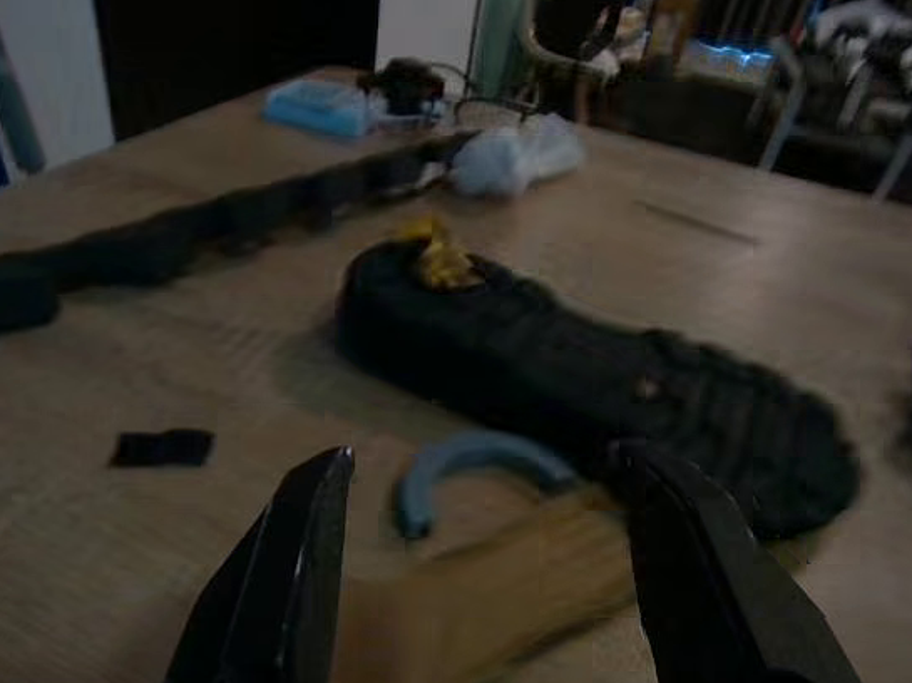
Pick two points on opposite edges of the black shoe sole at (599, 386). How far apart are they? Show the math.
True size ≈ 19.4 cm
Edge pixels: (342, 287), (859, 488)
Apparent size = √((859 - 342)² + (488 - 287)²) = 555 px
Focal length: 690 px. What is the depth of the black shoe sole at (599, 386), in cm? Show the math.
Distance = focal length × true size / apparent size = 690 × 19.4 / 555 = 24.1 cm
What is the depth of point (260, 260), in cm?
33.3
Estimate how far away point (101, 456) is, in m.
0.214
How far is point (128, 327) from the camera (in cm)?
27.3
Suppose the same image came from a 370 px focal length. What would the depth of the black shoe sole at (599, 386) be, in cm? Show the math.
Distance = focal length × true size / apparent size = 370 × 19.4 / 555 = 12.9 cm
